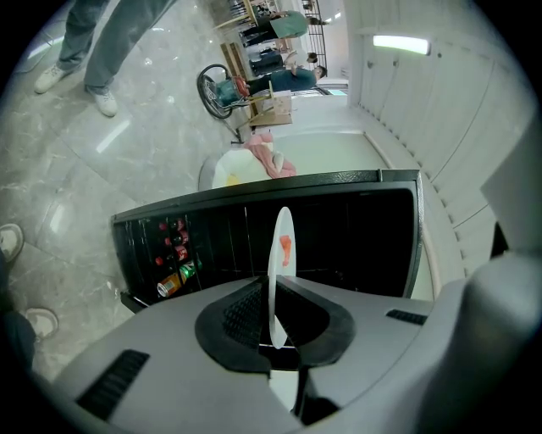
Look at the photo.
Estimate how far from the lens the surface at (299, 271) is. In feet, please. Reply in plain English.
Around 1.7 ft.
How long would a straight line from the surface at (299, 271) to the surface at (346, 168) be? In feet, please. Reply in plain English.
Just about 6.8 ft.
Is the surface at (346, 168) less than 2.9 ft out from the lens? (Y/N)
N.
